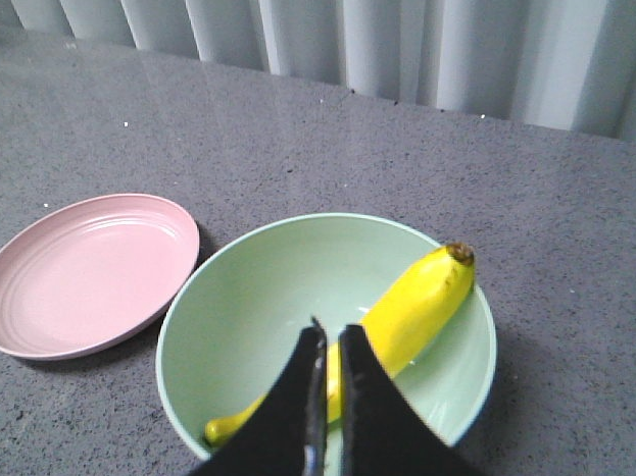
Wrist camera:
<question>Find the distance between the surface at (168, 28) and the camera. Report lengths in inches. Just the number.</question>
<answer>32.0</answer>
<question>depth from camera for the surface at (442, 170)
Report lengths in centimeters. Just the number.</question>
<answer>54.4</answer>
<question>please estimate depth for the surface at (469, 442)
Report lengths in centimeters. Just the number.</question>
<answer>33.0</answer>
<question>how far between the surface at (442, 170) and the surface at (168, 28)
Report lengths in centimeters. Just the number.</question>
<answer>53.7</answer>
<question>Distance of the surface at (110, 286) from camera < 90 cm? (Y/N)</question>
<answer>Y</answer>
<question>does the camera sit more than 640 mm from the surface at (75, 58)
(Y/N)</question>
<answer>Y</answer>
